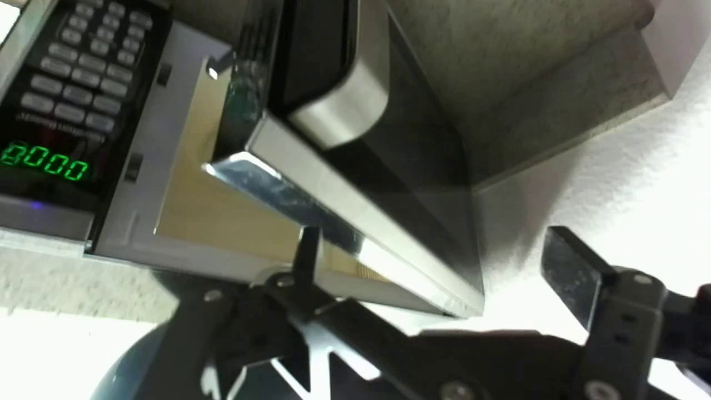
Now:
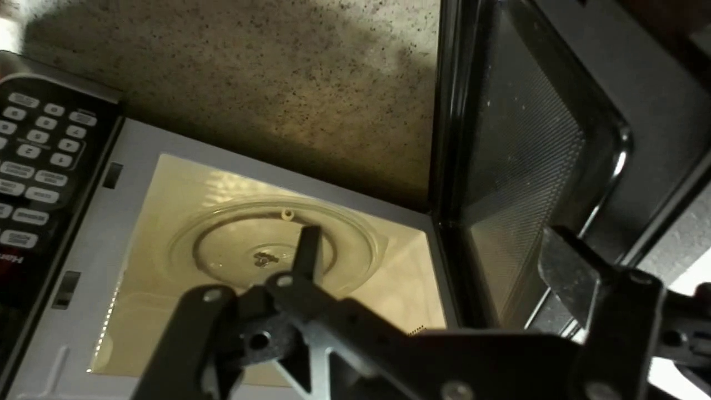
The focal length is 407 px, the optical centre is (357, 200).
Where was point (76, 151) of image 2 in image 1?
[137, 51]
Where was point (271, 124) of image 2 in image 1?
hidden
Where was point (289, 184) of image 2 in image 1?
hidden
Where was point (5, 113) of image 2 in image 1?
[77, 9]
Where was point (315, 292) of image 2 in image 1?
on the gripper
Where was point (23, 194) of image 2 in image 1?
[99, 85]
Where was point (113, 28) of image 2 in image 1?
out of view
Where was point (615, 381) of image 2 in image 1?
on the gripper
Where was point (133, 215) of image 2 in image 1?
[182, 112]
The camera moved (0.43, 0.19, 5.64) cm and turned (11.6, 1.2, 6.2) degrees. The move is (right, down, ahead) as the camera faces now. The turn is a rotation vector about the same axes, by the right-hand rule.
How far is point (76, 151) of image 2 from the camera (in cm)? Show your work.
Same point in image 1: (137, 51)
Lens distortion: small
Corrected for the turn = (137, 51) rotated by (-11.6, -1.2, -6.2) degrees = (126, 162)
Parallax in x = 126 - 76 = 50 px
Pixels from centre = 126 - 357 = -231 px
Depth = (focal length * move right - pixels from centre * move ahead) / parallax = (407 * 0.43 - (-231) * 5.64) / 50 = (175.01 - (-1302.84)) / 50 = 1477.85 / 50 = 29.6 cm
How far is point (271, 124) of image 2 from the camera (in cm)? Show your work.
Same point in image 1: hidden, so can't triangulate
Depth by eye: about 42.9 cm
